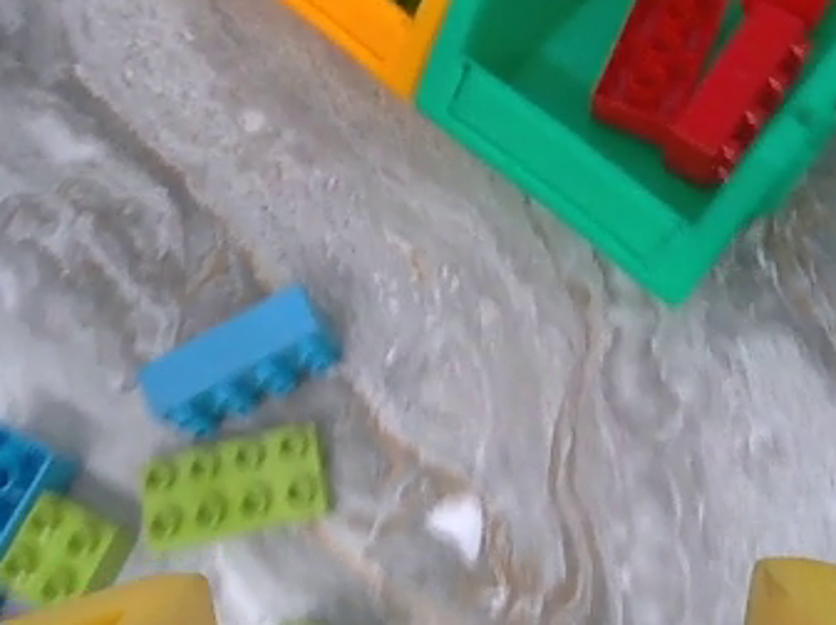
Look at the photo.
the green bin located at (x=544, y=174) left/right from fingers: Right by 2.5 cm
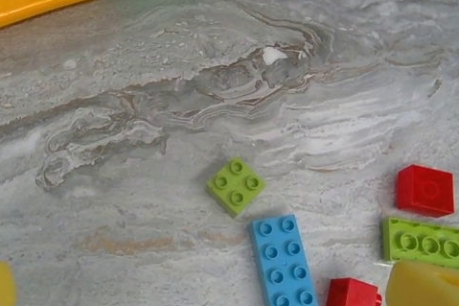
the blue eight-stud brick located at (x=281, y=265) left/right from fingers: Right by 5.6 cm
